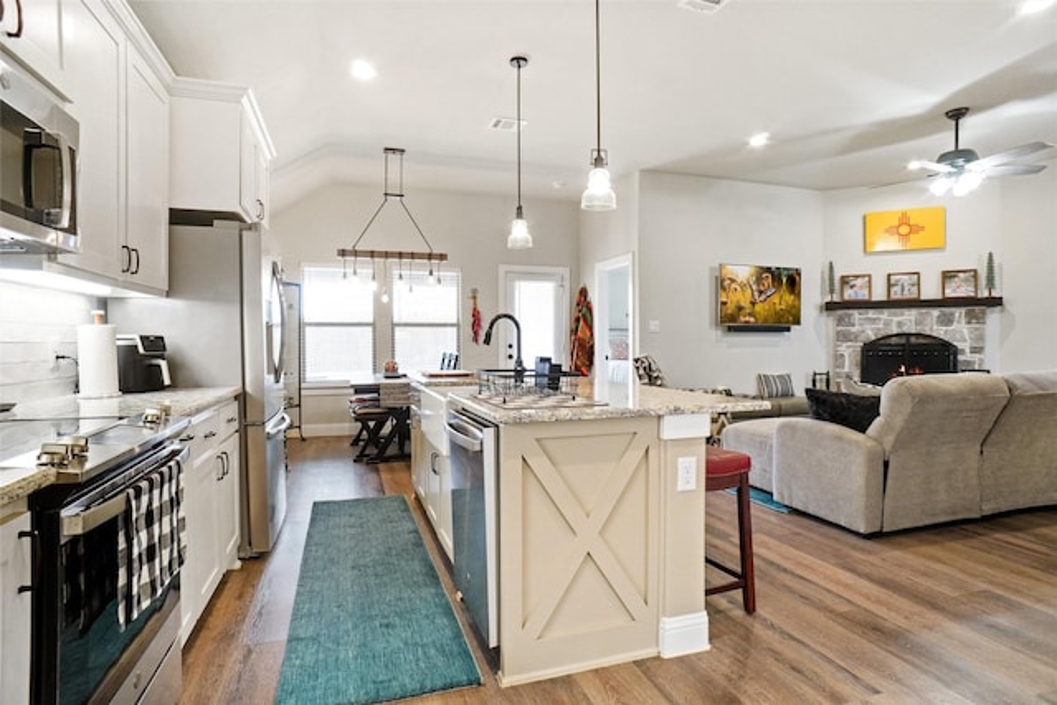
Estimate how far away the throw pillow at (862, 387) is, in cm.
384.6
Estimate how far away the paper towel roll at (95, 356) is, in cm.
233.0
